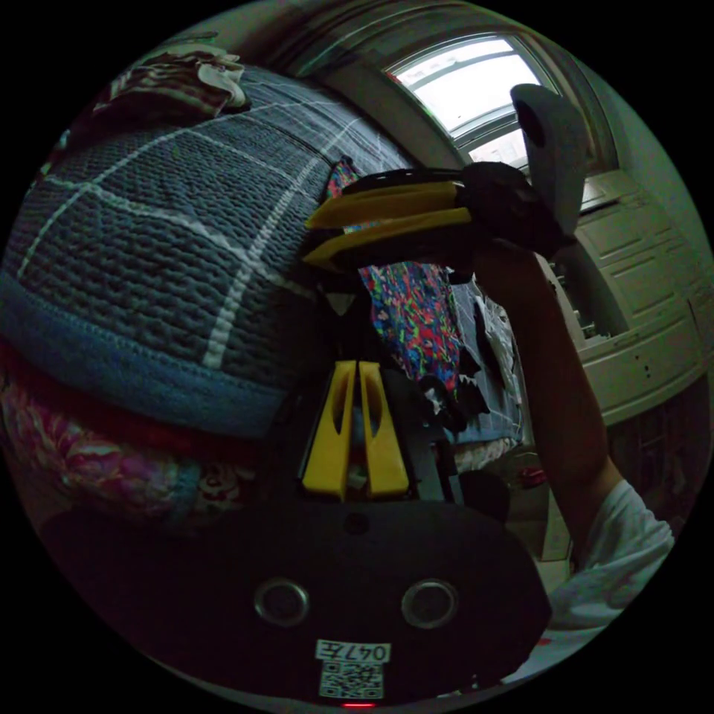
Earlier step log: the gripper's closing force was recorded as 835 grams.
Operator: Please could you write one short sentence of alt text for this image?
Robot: A fisheye view of a dim bedroom shows yellow-tipped grippers beside a bed with colorful fabric on it.
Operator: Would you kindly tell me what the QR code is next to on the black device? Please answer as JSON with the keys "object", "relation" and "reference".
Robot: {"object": "QR code", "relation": "next to", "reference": "white label with printed characters"}
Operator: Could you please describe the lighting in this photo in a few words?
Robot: Dim, with a bright window
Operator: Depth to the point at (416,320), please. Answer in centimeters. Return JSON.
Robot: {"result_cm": 40.9}
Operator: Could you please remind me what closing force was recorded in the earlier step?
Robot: 835 grams
